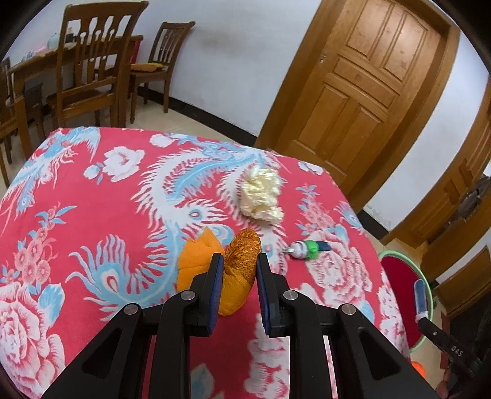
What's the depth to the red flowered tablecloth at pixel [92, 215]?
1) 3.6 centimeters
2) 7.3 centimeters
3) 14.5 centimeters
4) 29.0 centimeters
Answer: 3
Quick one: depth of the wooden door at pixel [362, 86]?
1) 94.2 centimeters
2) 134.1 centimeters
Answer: 1
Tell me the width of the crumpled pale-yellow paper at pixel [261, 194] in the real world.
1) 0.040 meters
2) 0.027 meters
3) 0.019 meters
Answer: 1
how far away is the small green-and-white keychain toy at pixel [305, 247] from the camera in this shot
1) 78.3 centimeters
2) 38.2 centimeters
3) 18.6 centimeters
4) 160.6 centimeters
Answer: 3
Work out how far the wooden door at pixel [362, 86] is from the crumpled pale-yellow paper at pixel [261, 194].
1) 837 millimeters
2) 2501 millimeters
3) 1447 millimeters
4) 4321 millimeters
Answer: 3
